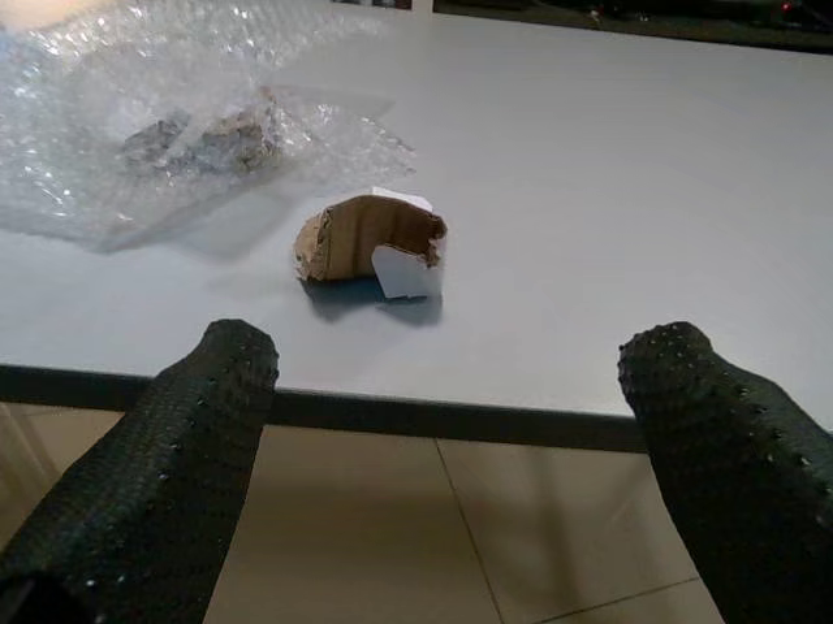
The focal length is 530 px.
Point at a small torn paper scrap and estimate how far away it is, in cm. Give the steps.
Position in the image: (385, 234)
Edges: (304, 225), (441, 255)
Size in the image = sqrt((441 - 304)^2 + (255 - 225)^2) = 140 px
Physical size ≈ 5.1 cm
Distance = focal length * physical size / size in the image = 530 * 5.1 / 140 = 19.3 cm
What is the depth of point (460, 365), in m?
0.18
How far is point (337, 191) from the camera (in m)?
0.25
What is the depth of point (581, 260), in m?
0.23
